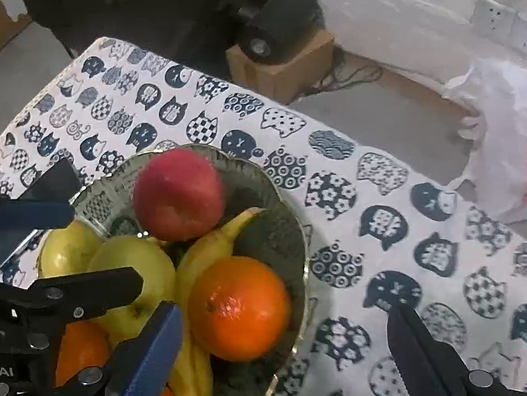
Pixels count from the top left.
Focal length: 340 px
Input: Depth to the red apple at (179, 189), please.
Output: Approx. 23.0 cm.
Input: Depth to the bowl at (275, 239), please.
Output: Approx. 23.7 cm.
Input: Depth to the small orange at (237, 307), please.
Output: Approx. 19.0 cm.
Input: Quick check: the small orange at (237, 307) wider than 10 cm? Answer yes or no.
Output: No.
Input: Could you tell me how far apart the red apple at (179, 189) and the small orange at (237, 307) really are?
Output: Approx. 9.4 cm.
